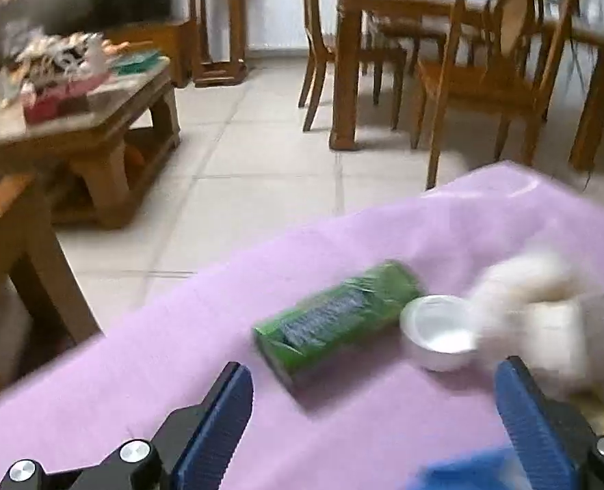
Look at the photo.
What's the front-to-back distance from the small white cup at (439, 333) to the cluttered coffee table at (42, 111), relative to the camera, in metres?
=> 1.14
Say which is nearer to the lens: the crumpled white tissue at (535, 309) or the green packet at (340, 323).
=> crumpled white tissue
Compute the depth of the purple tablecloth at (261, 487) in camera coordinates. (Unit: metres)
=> 0.15
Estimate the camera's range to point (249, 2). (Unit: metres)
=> 2.93
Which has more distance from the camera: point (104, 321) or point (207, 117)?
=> point (207, 117)
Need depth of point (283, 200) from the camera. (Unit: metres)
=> 1.63
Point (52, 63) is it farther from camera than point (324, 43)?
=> no
